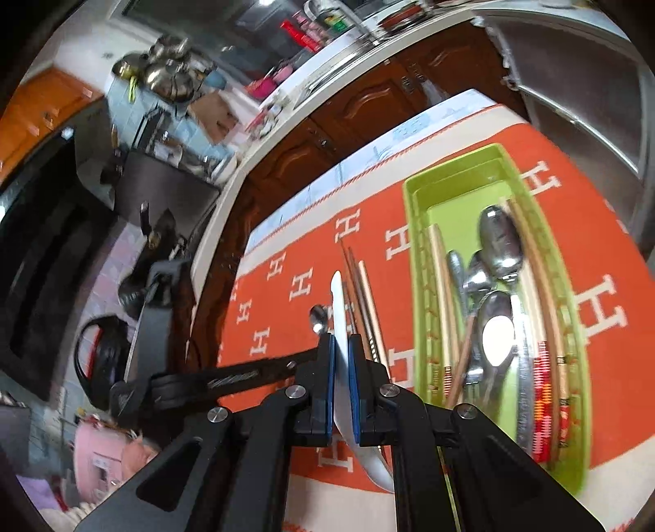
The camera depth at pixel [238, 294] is 54.4 cm.
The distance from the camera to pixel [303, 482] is 21.9 cm.
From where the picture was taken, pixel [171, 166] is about 72.5 cm away.
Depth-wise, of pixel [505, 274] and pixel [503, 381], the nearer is pixel [503, 381].
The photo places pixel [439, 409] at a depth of 7.3 cm.
